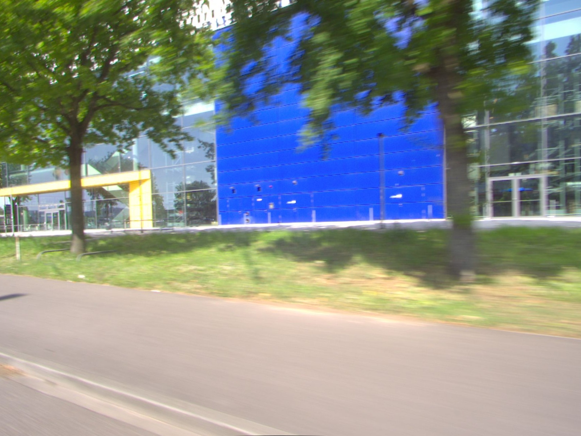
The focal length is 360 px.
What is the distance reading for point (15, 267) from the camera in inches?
395

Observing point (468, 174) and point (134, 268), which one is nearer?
point (468, 174)

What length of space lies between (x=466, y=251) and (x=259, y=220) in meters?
21.3

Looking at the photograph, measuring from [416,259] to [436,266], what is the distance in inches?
24.3

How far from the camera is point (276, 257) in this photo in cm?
986

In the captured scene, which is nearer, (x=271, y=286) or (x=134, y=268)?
(x=271, y=286)

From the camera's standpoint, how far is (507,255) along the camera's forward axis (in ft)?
28.0

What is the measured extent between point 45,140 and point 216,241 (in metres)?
7.25

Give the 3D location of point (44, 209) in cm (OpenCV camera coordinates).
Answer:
(-2888, -98, 4085)

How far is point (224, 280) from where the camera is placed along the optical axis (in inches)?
283

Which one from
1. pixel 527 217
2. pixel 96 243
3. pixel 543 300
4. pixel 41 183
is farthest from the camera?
pixel 41 183

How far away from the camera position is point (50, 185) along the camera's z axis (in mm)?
38492

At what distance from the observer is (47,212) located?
133 ft

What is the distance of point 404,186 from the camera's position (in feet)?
74.6

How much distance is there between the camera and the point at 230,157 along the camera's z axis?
28302 millimetres

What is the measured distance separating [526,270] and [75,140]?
44.1 ft

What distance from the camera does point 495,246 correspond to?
367 inches

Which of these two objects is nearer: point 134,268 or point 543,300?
point 543,300

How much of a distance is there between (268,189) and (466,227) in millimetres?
21108

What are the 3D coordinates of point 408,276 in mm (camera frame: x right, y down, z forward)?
(2454, 1181, 7504)

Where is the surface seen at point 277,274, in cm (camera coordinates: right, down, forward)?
(-28, 120, 781)

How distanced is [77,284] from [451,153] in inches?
325

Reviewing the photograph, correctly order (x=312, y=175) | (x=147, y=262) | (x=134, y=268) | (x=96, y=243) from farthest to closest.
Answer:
(x=312, y=175), (x=96, y=243), (x=147, y=262), (x=134, y=268)
